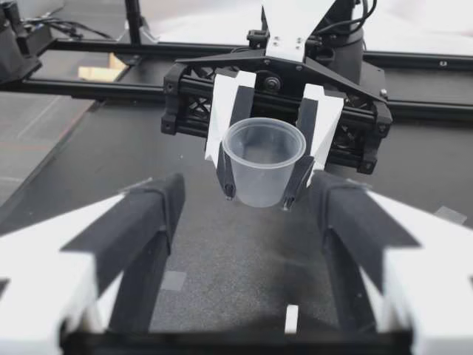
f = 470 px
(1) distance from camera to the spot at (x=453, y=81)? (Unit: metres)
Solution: About 0.752 metres from the camera.
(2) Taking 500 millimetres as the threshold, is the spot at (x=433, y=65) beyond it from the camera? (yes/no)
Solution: Yes
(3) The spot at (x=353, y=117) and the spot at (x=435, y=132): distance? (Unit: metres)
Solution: approx 0.386 metres
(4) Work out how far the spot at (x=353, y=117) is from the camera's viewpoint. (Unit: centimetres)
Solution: 29.5 centimetres from the camera.
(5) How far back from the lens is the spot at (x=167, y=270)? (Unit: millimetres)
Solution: About 432 millimetres from the camera.
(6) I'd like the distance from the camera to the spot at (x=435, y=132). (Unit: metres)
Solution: The spot at (x=435, y=132) sits about 0.627 metres away.
